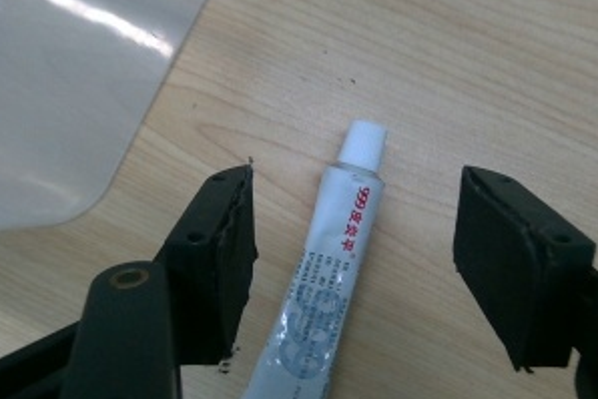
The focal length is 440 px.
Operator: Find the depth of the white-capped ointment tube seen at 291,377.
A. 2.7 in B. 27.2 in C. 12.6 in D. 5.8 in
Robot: D
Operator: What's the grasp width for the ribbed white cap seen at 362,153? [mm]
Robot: 13 mm.
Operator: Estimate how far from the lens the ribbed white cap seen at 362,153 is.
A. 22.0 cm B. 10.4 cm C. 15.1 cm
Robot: C
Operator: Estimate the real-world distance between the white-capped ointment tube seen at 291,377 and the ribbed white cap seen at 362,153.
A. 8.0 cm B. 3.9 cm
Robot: A
